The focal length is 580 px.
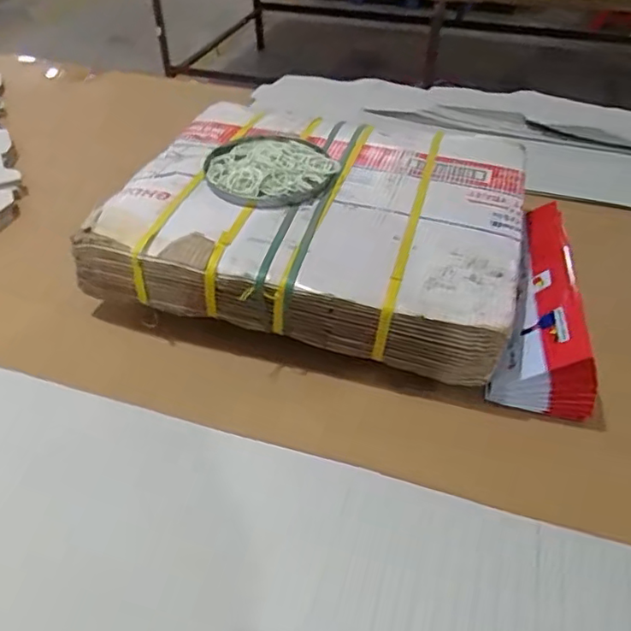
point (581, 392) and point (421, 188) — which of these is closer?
point (581, 392)

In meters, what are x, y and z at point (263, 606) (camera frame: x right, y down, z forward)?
(-0.042, 0.235, 0.468)

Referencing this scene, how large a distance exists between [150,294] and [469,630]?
0.48m

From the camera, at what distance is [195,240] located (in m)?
0.68

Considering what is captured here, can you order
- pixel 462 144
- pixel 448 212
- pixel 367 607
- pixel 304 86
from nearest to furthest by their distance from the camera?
pixel 367 607
pixel 448 212
pixel 462 144
pixel 304 86

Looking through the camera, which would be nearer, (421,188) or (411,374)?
(411,374)

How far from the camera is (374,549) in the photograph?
0.49m

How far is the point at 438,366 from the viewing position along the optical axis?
0.63 meters

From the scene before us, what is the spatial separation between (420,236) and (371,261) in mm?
73

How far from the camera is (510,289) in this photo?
61.8 cm

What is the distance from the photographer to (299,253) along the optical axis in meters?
0.67

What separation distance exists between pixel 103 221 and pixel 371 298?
336 mm

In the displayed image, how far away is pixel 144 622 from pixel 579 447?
1.530 ft

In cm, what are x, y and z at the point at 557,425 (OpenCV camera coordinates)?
(26.3, 12.0, 63.1)

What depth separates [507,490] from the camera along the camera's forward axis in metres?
0.67

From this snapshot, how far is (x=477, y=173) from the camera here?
0.78 m

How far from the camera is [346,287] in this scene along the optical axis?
2.011ft

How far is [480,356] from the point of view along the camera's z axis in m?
0.60

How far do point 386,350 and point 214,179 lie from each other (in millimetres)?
323

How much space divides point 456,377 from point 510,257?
0.476 feet

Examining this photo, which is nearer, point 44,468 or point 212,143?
point 44,468

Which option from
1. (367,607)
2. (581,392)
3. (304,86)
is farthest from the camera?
(304,86)

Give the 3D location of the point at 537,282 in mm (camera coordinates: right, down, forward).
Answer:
(265, -39, 692)
